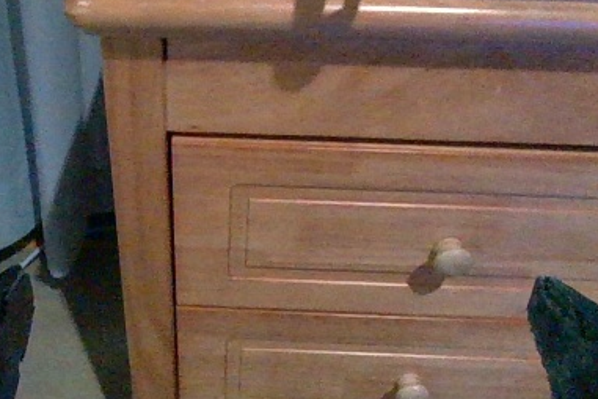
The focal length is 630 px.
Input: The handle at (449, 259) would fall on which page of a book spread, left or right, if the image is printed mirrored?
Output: left
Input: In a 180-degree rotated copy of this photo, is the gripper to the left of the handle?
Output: no
